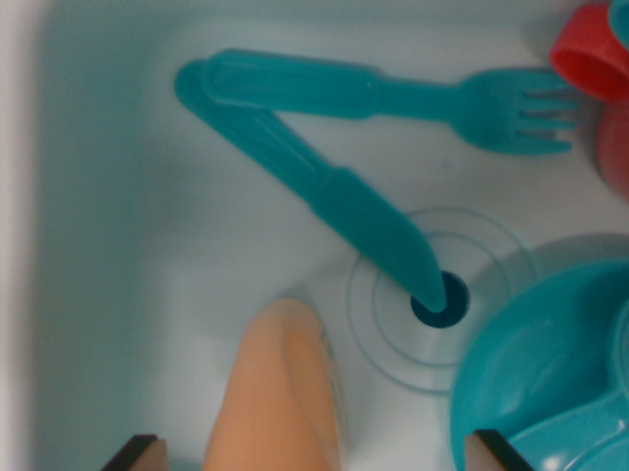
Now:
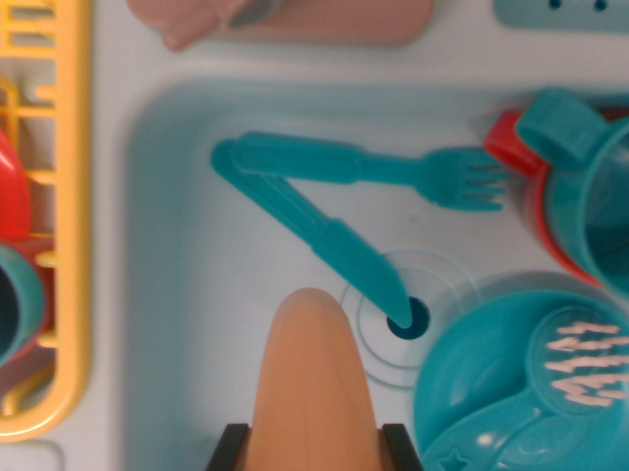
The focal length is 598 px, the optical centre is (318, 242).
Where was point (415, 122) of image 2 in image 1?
[451, 30]
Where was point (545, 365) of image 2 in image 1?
out of view
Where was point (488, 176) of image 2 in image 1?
[551, 104]
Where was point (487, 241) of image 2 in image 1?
[548, 196]
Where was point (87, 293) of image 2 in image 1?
out of view
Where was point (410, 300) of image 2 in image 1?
[443, 276]
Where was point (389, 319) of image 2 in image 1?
[415, 300]
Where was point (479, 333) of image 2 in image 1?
[538, 318]
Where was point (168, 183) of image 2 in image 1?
[110, 109]
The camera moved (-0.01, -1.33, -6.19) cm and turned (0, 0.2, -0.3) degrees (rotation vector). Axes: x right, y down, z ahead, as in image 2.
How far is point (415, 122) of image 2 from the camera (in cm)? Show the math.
Same point in image 1: (451, 30)
Lens distortion: small
With the camera's turn undone = (451, 30) rotated by (0, -0.2, 0.3) degrees = (450, 31)
Parallax in y = 31 - 122 = -91 px
Pixels from centre = 31 - 242 = -211 px
Depth = (focal length · move down - pixels from centre · move ahead) / parallax = (598 · (-1.33) - (-211) · (-6.19)) / (-91) = (-795.34 - 1306.09) / (-91) = -2101.43 / (-91) = 23.1 cm
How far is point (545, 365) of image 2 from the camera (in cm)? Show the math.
Same point in image 1: out of view, so can't triangulate
Estimated depth ≈ 22.1 cm
